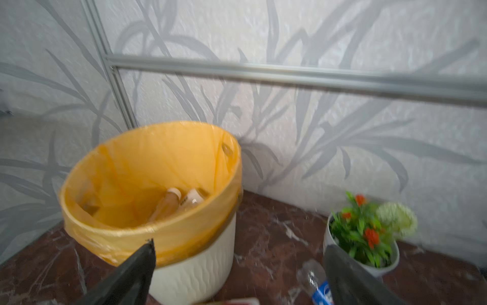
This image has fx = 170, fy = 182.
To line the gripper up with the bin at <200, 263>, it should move 55 millimeters left and 180 millimeters down.
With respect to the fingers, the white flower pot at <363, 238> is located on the right.
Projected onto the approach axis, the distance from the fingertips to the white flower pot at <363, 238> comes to 155 millimeters.
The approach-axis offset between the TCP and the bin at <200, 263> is 108 millimeters.
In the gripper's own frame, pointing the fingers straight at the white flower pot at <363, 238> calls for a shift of 240 millimeters right and 188 millimeters down.
